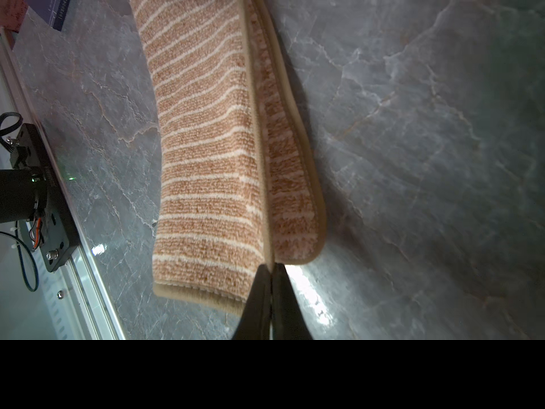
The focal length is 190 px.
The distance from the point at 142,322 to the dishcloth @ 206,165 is 176 millimeters.
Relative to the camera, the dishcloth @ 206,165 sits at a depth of 155 millimeters.
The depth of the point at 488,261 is 98 millimeters.
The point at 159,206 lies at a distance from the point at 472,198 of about 233 millimeters.
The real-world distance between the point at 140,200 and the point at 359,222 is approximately 206 millimeters.
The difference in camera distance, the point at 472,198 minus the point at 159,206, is -87 millimeters.
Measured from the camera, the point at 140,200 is 199 millimeters away.
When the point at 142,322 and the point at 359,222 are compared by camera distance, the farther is the point at 142,322.
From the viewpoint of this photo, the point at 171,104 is 179 millimeters away.
